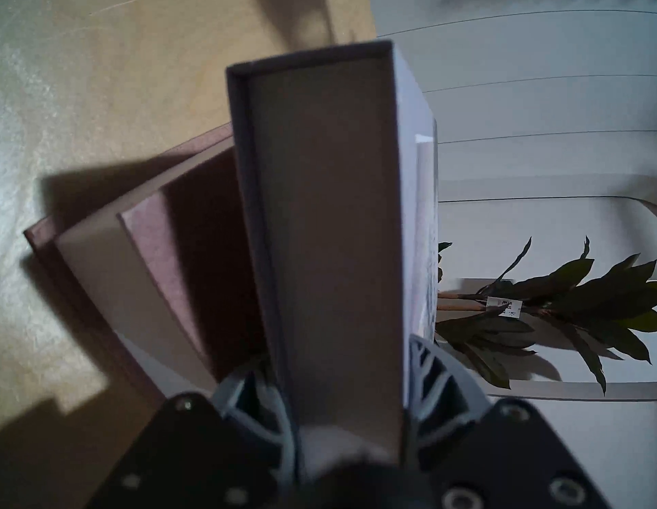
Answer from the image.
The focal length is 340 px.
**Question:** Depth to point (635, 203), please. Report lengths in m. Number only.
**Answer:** 1.709

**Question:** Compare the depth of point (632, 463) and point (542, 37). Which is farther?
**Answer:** point (542, 37)

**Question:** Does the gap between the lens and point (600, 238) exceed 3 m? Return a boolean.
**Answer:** false

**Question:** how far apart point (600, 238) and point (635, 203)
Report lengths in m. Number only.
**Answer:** 0.429

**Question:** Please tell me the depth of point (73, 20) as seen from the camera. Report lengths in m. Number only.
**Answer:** 0.079

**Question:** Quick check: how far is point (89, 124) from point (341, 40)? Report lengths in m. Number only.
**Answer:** 0.261

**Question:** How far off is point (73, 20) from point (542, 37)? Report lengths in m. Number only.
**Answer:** 2.290

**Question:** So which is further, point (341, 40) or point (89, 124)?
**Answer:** point (341, 40)

